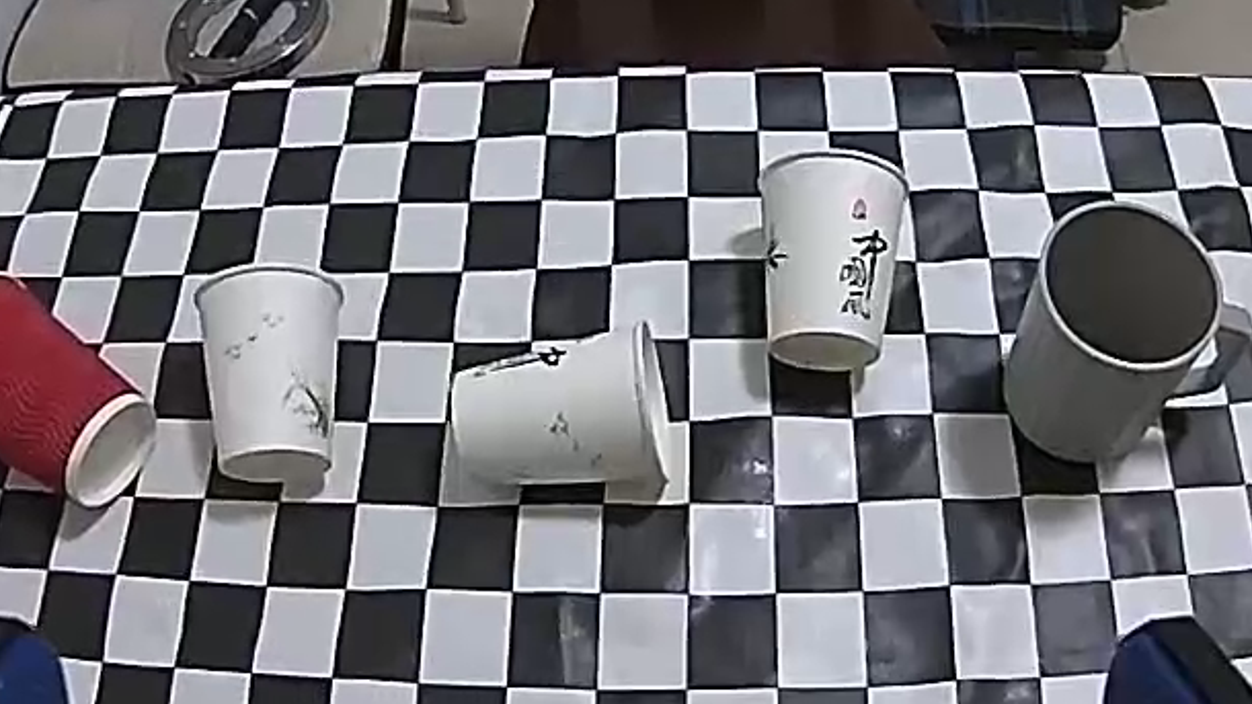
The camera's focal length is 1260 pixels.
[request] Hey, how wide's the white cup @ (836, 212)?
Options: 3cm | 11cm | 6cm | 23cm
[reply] 6cm
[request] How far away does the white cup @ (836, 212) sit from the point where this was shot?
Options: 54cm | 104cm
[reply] 54cm
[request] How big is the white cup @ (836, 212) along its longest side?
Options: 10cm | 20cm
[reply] 10cm
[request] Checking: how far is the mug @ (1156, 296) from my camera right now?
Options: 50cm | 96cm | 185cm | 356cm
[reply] 50cm
